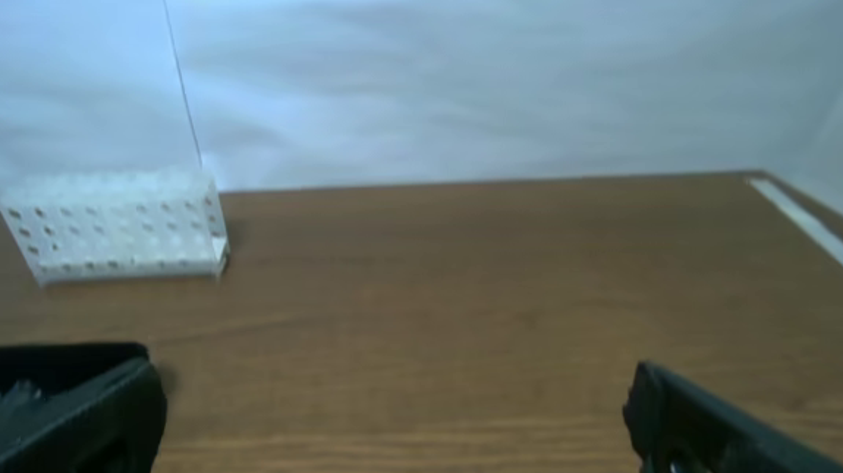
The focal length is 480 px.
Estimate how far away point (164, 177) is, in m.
0.456
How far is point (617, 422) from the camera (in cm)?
33.2
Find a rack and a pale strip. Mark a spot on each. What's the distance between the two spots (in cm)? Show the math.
Rack: at (115, 226), depth ≈ 44.3 cm
Pale strip: at (807, 226), depth ≈ 55.7 cm
Difference across the image ≈ 74.5 cm
Depth difference = 55.7 - 44.3 = 11.4 cm
Total distance = √(difference across the image² + depth difference²) = √(74.5² + 11.4²) = 75.4 cm
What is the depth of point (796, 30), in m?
0.585
